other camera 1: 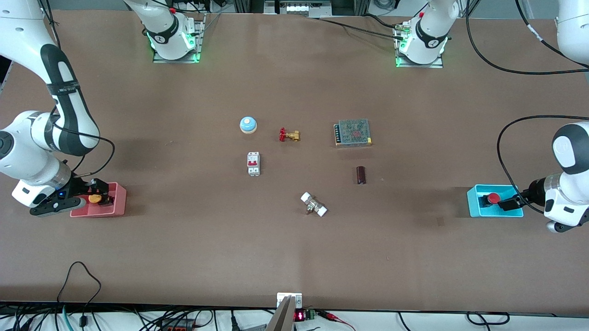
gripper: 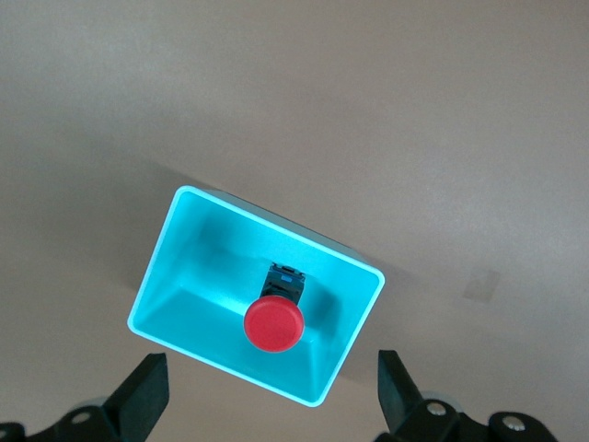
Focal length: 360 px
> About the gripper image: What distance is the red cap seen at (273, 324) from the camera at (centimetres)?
22.7
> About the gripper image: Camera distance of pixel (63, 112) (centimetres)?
28.4
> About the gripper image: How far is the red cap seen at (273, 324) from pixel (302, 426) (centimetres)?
16.3
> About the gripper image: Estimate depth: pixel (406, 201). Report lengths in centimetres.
28.9
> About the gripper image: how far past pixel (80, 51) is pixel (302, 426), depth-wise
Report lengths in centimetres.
5.4
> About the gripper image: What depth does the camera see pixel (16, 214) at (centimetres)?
30.0
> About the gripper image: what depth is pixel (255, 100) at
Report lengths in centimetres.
27.8
